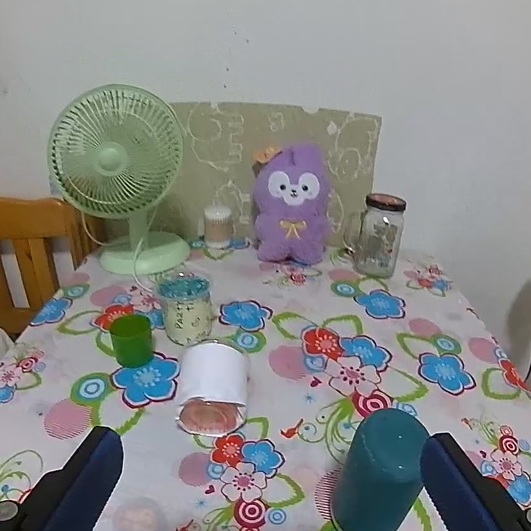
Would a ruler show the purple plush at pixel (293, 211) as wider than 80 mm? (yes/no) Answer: Yes
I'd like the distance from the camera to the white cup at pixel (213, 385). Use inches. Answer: About 13.5 in
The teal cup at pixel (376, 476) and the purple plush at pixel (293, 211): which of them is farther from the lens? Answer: The purple plush
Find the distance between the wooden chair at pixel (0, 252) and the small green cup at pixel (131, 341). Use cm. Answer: About 64.9 cm
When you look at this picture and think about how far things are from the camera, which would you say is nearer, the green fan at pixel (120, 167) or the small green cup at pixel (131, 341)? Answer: The small green cup
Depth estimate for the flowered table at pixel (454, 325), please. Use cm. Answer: About 55.9 cm
